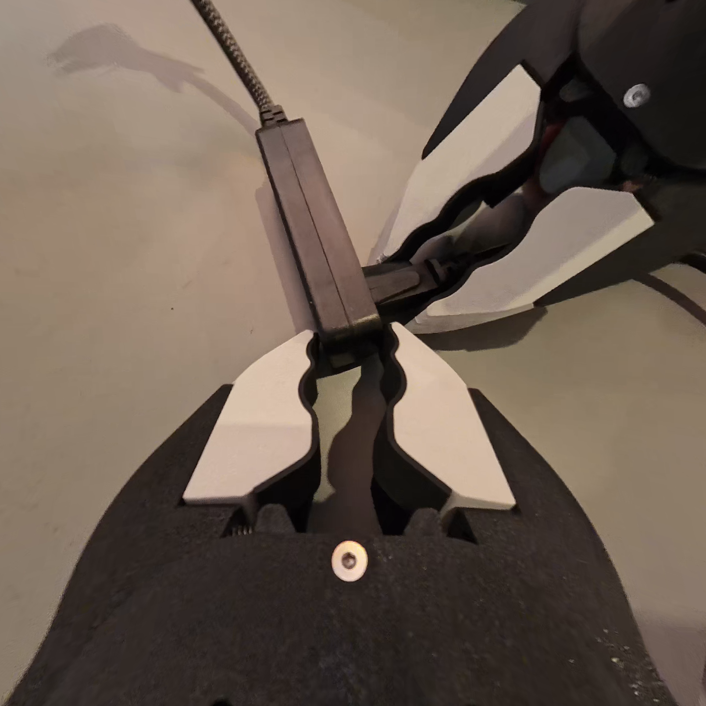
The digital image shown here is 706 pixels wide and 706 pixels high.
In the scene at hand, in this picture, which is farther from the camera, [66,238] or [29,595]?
[66,238]

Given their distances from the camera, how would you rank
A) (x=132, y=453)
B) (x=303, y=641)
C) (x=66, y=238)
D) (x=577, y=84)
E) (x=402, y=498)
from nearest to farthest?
(x=303, y=641) → (x=402, y=498) → (x=577, y=84) → (x=132, y=453) → (x=66, y=238)

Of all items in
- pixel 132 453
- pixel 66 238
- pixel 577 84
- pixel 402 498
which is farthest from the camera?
pixel 66 238

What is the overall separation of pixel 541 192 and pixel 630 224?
5.2 cm

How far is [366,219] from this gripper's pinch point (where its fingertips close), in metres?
0.076

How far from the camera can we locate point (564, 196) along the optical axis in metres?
0.104

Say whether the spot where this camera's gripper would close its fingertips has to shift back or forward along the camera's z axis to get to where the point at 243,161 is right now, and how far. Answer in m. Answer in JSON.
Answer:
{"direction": "forward", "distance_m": 0.032}

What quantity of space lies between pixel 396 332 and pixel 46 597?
170mm

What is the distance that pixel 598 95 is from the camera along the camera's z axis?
95mm

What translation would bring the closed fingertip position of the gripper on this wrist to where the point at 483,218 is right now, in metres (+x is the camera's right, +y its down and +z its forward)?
(0.080, -0.073, 0.035)

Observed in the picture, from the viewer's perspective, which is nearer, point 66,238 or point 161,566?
point 161,566

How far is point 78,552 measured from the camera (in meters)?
0.119

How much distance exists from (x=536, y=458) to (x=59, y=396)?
187 mm

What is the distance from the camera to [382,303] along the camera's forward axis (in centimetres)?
12.5

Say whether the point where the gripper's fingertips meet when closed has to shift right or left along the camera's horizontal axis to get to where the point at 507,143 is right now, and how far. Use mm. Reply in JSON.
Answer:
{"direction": "right", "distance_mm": 57}

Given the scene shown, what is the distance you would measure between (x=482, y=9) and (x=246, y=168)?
0.237 metres

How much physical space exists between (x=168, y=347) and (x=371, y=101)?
0.201 meters

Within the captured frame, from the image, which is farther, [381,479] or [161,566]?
[381,479]

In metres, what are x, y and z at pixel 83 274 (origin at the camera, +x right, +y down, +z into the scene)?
(-0.136, -0.039, 0.149)

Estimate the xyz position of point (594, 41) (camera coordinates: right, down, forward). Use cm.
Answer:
(7.3, -9.5, 9.0)

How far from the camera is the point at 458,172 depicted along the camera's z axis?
0.116 meters

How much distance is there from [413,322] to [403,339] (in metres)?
0.029

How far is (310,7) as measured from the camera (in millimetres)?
216

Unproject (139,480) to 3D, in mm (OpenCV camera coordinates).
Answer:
(-47, 28, 65)

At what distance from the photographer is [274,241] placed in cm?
16.4

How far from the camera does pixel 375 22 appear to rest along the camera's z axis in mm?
218

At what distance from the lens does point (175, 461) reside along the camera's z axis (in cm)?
6.9
